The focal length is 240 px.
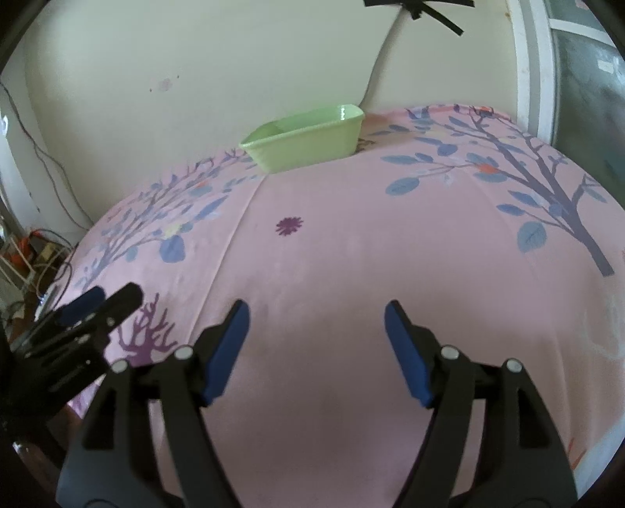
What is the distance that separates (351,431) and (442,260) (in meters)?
0.119

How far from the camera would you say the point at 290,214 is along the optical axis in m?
0.229

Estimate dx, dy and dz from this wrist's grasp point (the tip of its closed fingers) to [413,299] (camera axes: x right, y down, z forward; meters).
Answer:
(0.057, -0.006, 0.004)

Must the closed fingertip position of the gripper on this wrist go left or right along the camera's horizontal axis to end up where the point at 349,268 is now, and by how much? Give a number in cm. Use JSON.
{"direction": "right", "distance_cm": 2.2}

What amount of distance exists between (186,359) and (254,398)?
0.217 ft

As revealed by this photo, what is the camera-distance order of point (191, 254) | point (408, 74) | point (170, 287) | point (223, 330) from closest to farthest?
1. point (223, 330)
2. point (170, 287)
3. point (191, 254)
4. point (408, 74)

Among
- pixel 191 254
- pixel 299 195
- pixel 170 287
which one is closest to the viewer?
pixel 170 287

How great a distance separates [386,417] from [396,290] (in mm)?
76

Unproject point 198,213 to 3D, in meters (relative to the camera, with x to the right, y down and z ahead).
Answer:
(-0.157, -0.046, 0.292)

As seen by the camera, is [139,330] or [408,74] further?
[408,74]

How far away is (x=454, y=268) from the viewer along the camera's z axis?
0.455 feet

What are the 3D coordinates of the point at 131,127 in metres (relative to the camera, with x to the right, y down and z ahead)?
(-0.443, -0.285, 0.394)

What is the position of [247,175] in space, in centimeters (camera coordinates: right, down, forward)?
(-10.3, -10.9, 34.4)

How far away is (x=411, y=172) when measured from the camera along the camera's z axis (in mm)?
236

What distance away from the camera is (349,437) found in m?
0.087

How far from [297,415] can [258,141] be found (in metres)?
0.286

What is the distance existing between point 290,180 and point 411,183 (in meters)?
0.144

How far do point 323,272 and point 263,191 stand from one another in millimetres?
162

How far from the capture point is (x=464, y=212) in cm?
17.1

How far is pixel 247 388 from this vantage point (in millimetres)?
116

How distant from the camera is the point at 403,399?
9.5cm

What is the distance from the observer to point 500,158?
0.223 meters

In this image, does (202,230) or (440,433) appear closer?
(440,433)

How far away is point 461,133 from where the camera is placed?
0.304 metres

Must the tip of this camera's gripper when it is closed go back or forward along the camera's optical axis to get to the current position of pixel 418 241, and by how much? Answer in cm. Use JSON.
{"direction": "forward", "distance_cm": 3.4}

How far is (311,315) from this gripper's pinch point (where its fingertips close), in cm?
1.5
